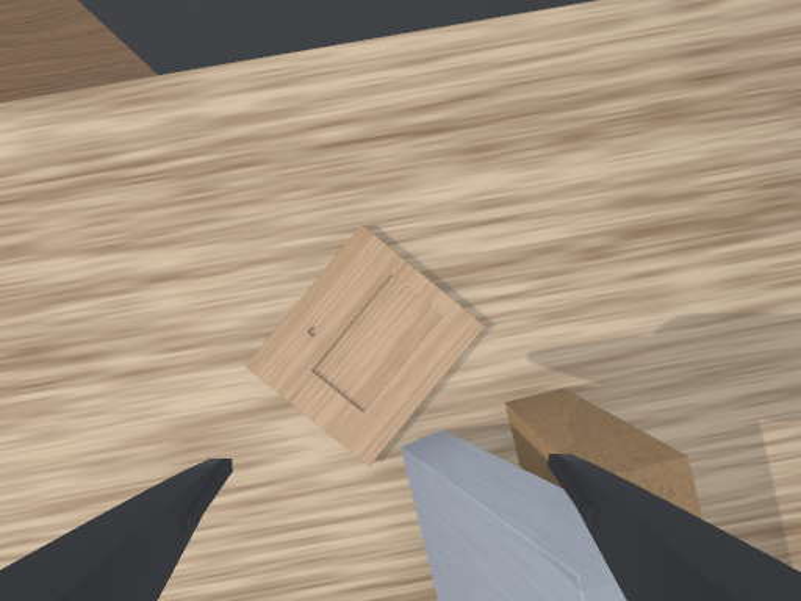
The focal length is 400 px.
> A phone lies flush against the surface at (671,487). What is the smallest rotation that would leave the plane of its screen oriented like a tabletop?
0 deg
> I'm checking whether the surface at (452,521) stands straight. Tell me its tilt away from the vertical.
21 deg
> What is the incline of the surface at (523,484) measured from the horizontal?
90 deg
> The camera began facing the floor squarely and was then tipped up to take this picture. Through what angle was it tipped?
1 deg
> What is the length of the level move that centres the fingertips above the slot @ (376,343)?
1in
